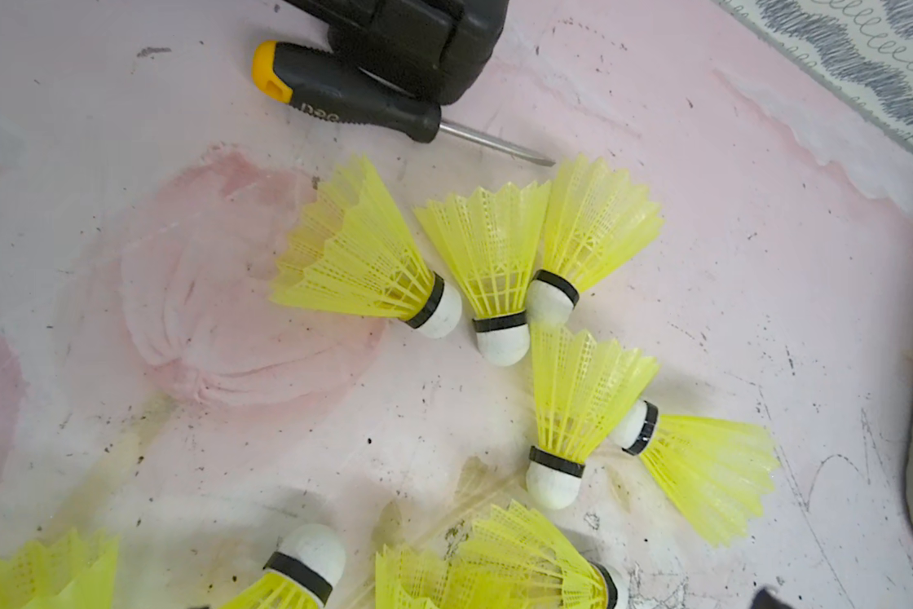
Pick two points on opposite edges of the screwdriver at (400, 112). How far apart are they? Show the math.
True span ≈ 15.4 cm
Edges: (253, 60), (544, 164)
Span in the image = √((544 - 253)² + (164 - 60)²) = 309 px
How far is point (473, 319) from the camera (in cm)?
27.3
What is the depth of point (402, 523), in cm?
23.7
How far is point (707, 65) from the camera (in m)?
0.410
